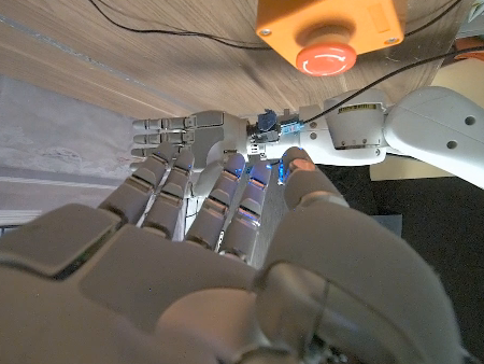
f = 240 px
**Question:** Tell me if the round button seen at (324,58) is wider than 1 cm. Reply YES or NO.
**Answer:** YES

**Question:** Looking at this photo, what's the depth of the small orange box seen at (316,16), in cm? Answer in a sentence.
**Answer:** From the viewpoint of this photo, the small orange box seen at (316,16) is 15.4 cm away.

